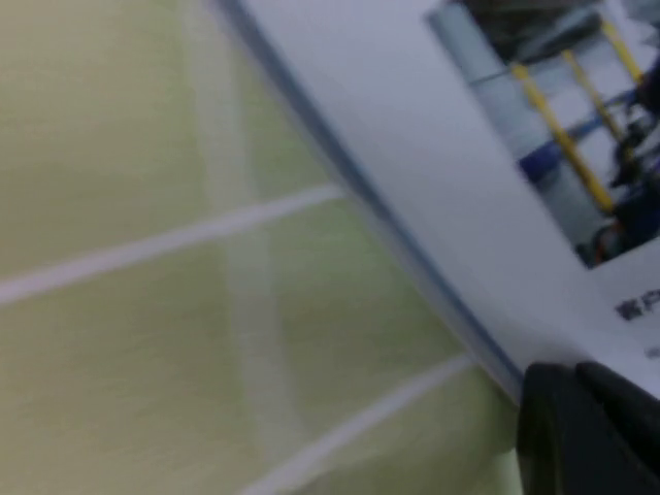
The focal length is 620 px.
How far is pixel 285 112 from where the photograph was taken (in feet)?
0.374

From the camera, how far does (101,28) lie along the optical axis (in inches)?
3.85

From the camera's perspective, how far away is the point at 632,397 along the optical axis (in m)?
0.096

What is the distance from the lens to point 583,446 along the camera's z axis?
83mm

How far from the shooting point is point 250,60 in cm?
11.2

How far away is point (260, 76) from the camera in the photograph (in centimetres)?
11.2

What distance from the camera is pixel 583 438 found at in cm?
8.4

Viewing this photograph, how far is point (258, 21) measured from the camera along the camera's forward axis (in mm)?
114

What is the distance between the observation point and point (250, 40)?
0.112 meters
